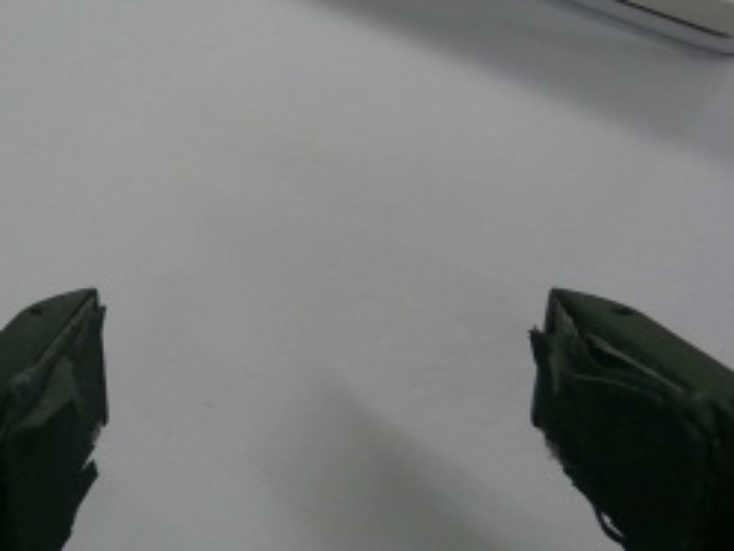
The spot at pixel [458, 86] appears at a camera distance of 20 cm.
The spot at pixel [125, 4] has a depth from the camera of 22 cm.
The spot at pixel [458, 419] is at a depth of 15 cm.
The camera sees the spot at pixel [411, 13] at a depth of 22 cm.
The spot at pixel [213, 413] lies at roughly 14 cm from the camera.
The range from the camera to the spot at pixel [387, 455] is 14 cm.
The Euclidean distance from the spot at pixel [125, 4] to the spot at pixel [458, 419] measures 18 cm.
